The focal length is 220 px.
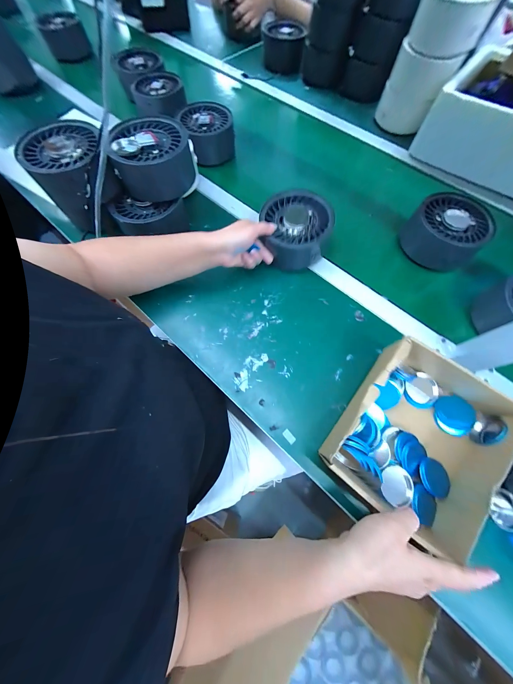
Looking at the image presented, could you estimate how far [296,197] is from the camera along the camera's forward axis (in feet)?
1.406

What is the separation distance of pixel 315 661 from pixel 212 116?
67.87 inches

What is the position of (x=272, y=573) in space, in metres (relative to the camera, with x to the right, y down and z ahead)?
(0.018, 0.268, 0.254)

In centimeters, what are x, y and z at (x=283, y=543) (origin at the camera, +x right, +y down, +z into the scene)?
(3.4, 25.6, 27.9)

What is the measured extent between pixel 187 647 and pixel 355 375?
1.239ft

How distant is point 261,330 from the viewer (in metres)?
0.406

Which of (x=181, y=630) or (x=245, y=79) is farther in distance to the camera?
(x=245, y=79)

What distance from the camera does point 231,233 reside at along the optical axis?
0.367 meters

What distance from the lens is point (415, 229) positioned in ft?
1.460

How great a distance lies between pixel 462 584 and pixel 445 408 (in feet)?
0.650

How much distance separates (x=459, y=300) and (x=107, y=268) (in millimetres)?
677

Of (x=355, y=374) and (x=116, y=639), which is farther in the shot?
(x=355, y=374)

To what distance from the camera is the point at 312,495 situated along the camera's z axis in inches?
37.70

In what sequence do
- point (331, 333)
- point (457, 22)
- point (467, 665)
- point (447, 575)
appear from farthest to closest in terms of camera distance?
point (467, 665) > point (457, 22) > point (331, 333) > point (447, 575)

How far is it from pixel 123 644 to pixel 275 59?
53.93 inches

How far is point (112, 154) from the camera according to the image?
0.359 metres

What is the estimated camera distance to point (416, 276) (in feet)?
1.661

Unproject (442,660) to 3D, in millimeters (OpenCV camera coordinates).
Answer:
(534, 916, 632)

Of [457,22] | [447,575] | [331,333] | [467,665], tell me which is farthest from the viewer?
[467,665]

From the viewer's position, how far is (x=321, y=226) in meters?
0.405

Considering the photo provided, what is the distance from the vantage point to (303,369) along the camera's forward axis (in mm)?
380

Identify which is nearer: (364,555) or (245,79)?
(364,555)

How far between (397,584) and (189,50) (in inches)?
58.45
